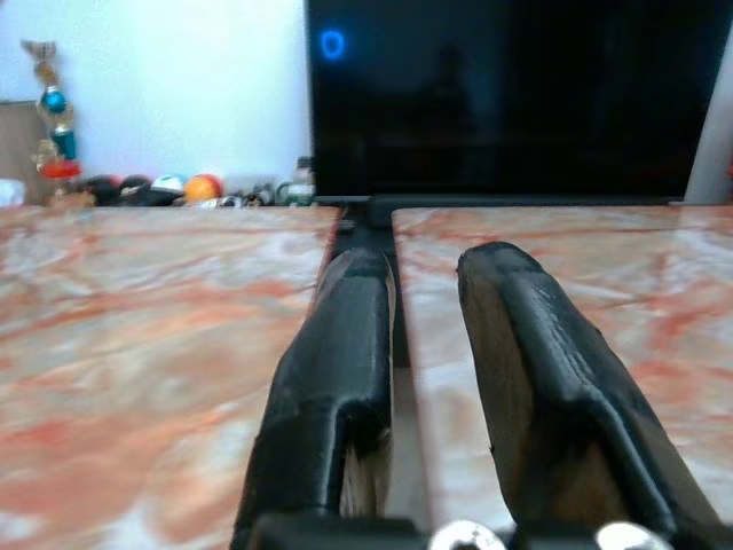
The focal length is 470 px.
Depth-wise, the point at (194, 188) exceeds the point at (218, 521) by 1113 millimetres.
The z-distance from the camera to the point at (18, 434) is 325 millimetres.
The distance from the camera to the point at (682, 287) exceeds that to the point at (237, 432) by 205 millimetres.
The estimated depth of the point at (167, 430) from the camera is 328 millimetres.
